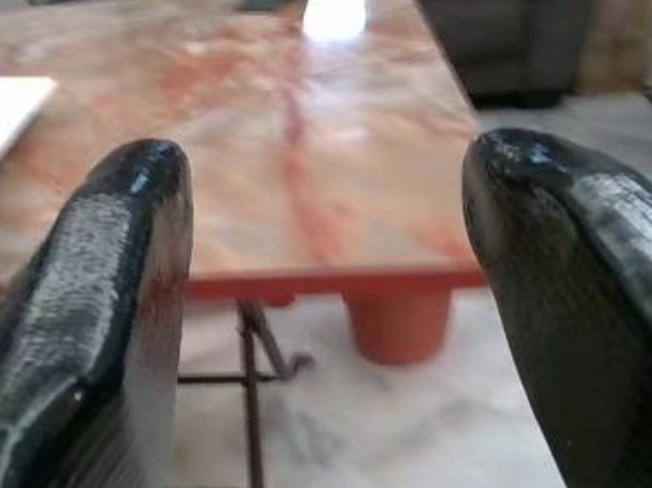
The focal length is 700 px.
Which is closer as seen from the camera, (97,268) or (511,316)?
(97,268)

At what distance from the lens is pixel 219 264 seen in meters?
0.386

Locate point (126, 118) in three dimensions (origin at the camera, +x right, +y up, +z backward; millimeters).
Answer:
(-175, 111, -599)

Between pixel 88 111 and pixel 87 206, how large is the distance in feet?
1.968

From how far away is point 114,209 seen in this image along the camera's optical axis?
0.066m

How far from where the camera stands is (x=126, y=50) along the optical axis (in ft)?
2.646

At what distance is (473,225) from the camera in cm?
10.1

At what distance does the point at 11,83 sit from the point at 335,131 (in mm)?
297

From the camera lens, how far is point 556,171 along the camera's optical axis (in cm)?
7.5

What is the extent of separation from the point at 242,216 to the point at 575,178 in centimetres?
36.8

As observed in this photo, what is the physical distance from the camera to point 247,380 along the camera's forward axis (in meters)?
0.942

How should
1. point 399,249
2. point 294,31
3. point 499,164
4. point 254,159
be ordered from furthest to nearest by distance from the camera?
point 294,31
point 254,159
point 399,249
point 499,164

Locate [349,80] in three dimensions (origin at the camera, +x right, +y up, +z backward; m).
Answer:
(0.019, 0.149, -0.637)

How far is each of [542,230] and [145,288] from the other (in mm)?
41

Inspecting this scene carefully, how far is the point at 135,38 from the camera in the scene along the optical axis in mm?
853

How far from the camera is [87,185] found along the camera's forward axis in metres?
0.073

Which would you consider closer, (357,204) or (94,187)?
(94,187)

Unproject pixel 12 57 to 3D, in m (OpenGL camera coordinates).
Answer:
(-0.386, 0.230, -0.826)

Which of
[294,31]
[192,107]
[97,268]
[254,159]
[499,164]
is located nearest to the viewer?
[97,268]

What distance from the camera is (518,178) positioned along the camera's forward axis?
0.264 feet

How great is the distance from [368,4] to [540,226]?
2.891 ft

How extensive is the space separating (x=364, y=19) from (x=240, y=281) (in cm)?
54.9

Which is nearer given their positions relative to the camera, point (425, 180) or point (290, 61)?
point (425, 180)
